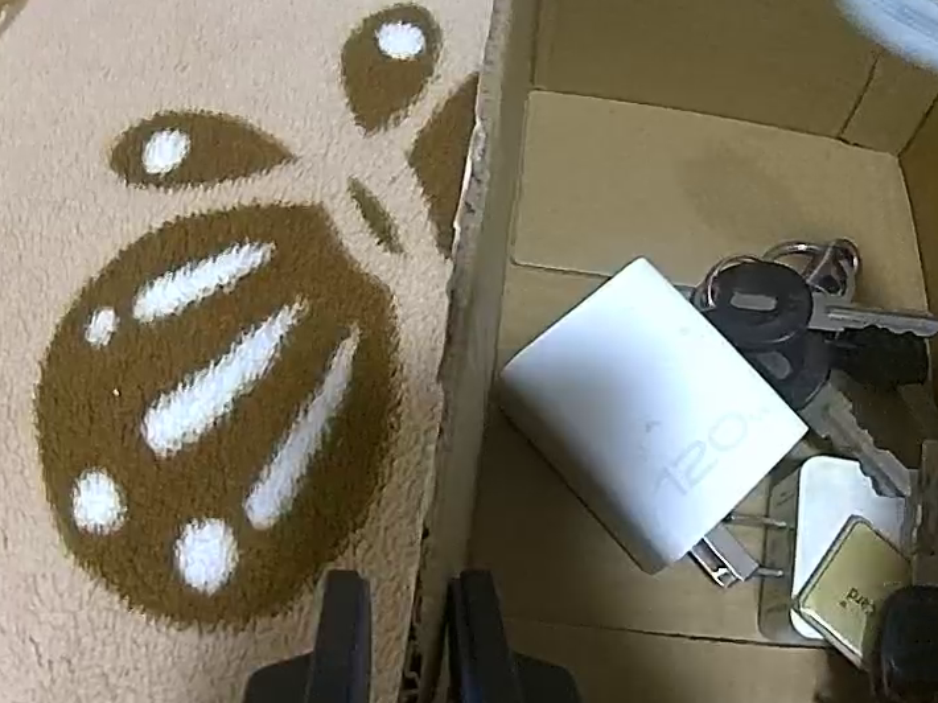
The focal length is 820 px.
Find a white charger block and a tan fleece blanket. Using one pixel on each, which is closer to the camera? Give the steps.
White charger block: pixel (634, 398), depth: about 18.5 cm
Tan fleece blanket: pixel (4, 415), depth: about 22.5 cm
Depths: 18.5 < 22.5
Closer: white charger block
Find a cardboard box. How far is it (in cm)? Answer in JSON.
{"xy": [679, 106], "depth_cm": 24.8}
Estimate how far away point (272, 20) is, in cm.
28.3
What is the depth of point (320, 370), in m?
0.221
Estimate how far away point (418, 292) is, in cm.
22.9
